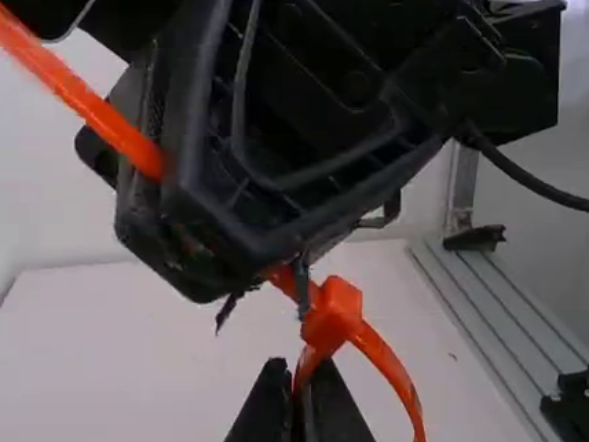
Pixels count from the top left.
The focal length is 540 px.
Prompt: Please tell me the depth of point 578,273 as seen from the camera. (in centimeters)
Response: Point 578,273 sits about 109.2 cm away.

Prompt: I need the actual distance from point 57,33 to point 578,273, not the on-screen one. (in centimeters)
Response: It comes to 116.1 cm.

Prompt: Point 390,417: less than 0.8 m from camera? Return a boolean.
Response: true

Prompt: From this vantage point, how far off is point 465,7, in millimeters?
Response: Estimated at 125 mm.

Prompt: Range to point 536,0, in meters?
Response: Roughly 0.245 m from the viewpoint.

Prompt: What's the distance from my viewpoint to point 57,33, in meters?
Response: The camera is 0.133 m from point 57,33.

